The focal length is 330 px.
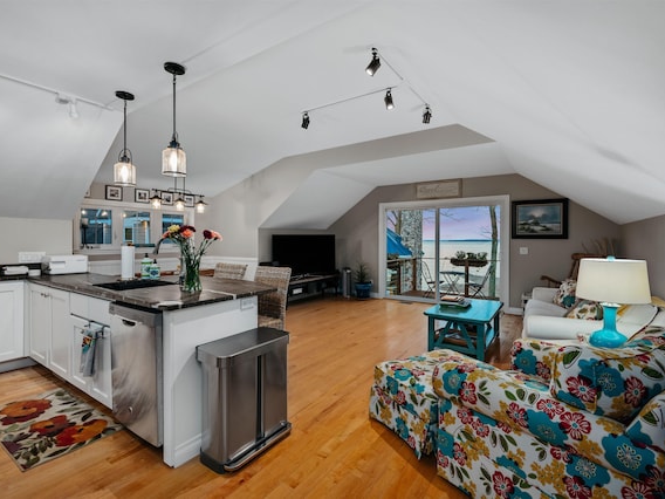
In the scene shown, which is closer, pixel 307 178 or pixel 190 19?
pixel 190 19

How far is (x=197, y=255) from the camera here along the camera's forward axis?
8.20ft

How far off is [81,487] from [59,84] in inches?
105

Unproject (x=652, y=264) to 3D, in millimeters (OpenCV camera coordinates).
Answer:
(3195, 145, 3193)

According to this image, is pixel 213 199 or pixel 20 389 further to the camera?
pixel 213 199

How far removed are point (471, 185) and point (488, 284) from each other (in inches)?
71.4

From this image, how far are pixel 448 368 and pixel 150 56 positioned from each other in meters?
2.60

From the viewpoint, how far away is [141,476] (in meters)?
1.84

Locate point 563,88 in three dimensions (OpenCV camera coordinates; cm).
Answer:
(101, -70, 141)

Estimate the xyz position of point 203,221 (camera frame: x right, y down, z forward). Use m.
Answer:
(-2.58, -0.55, 6.76)

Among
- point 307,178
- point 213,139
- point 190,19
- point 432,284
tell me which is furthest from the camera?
point 432,284

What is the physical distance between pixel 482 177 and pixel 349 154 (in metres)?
2.52

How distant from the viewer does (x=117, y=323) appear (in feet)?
7.14

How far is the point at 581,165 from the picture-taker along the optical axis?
8.55 ft

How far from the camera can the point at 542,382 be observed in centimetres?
154

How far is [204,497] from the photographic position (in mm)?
1672

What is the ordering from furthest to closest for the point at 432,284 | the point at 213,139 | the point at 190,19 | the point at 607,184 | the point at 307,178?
the point at 432,284 → the point at 307,178 → the point at 213,139 → the point at 607,184 → the point at 190,19

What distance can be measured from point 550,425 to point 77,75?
136 inches

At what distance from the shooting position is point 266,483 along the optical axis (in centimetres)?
175

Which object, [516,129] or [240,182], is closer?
[516,129]

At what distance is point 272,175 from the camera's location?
584 centimetres

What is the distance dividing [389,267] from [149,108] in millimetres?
5075

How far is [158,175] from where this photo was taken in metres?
5.29
